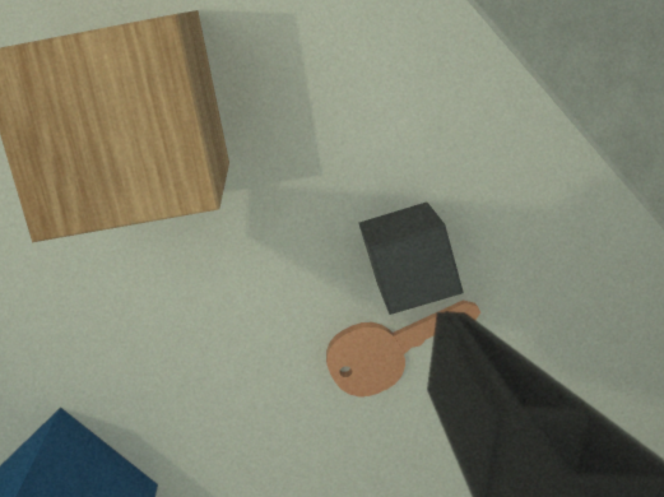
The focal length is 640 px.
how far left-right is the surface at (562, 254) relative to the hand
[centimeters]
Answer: My estimate is 10.5 cm to the right.
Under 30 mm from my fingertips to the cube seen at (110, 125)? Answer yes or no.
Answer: No.
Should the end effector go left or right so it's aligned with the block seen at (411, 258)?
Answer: Right, that's it.
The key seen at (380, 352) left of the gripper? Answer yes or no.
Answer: No.
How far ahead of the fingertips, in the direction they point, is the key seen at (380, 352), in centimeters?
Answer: 8.4 cm from the fingertips.
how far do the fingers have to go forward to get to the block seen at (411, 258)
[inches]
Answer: Something like 2.6 in.
